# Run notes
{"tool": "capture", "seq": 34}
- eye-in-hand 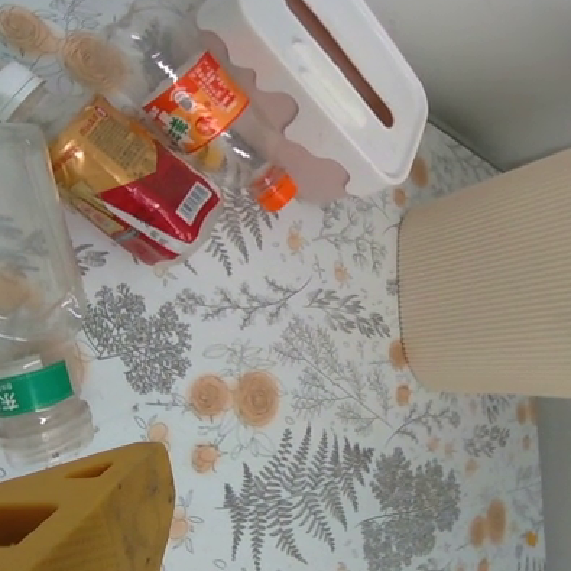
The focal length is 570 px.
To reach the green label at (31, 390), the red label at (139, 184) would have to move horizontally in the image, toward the left.
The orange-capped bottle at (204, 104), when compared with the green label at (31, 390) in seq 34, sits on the right.
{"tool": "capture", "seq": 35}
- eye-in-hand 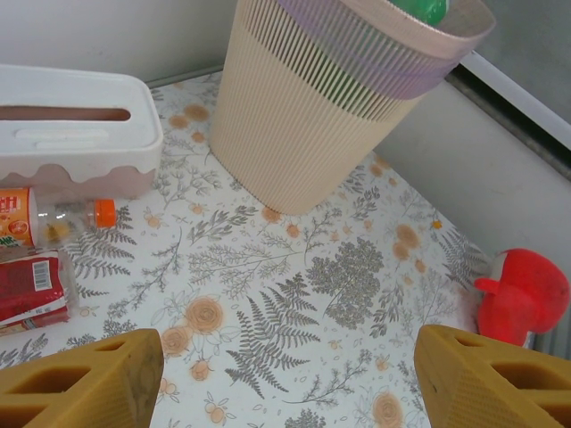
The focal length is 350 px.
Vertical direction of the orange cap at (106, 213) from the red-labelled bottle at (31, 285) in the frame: up
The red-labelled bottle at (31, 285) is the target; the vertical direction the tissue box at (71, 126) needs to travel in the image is down.
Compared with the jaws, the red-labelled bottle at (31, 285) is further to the left in the image.
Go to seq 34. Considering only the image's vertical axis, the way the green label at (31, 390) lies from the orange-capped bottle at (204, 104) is down.
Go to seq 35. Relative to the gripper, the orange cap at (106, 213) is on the left.
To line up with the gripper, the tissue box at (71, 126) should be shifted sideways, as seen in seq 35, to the right.
